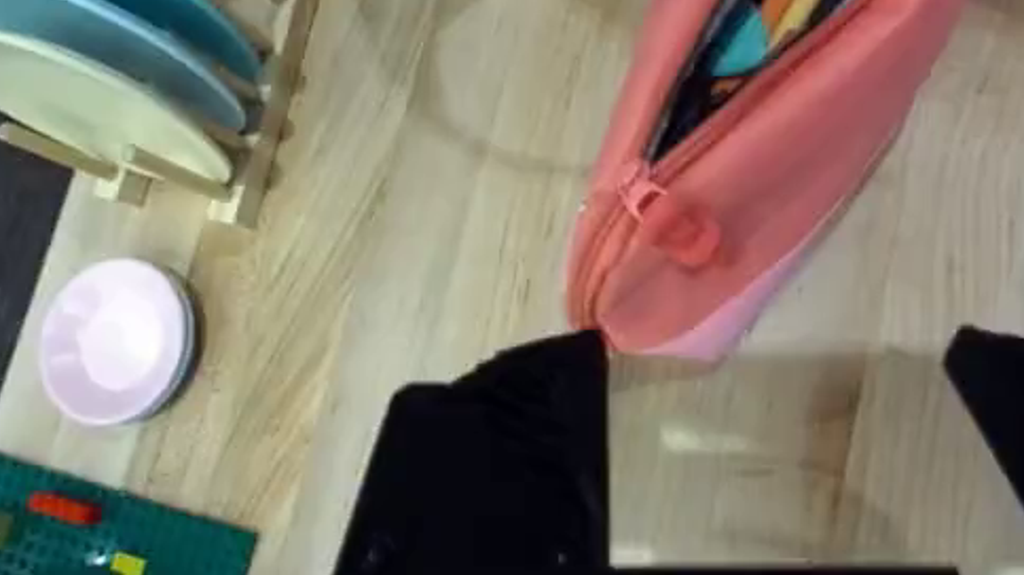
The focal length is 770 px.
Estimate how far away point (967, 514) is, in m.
0.290
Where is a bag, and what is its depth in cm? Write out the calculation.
Pixel: (821, 159)
Edge pixels: (634, 55), (878, 158)
Apparent size = sqrt((878 - 634)^2 + (158 - 55)^2) = 265 px
Actual size: about 9.7 cm
Distance = focal length * actual size / apparent size = 770 * 9.7 / 265 = 28.2 cm
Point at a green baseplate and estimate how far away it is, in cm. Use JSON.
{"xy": [62, 563], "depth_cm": 36.1}
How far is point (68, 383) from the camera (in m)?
0.367
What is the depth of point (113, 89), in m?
0.291
